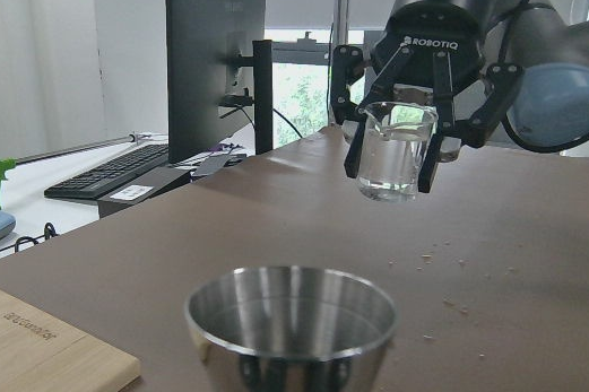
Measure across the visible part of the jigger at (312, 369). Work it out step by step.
Real size ~ 6.3 cm
Opposite edges: (206, 369), (377, 369)
Apparent size = 377 - 206 = 171 px
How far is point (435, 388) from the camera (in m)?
0.430
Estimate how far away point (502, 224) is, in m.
0.758
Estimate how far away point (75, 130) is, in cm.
246.5
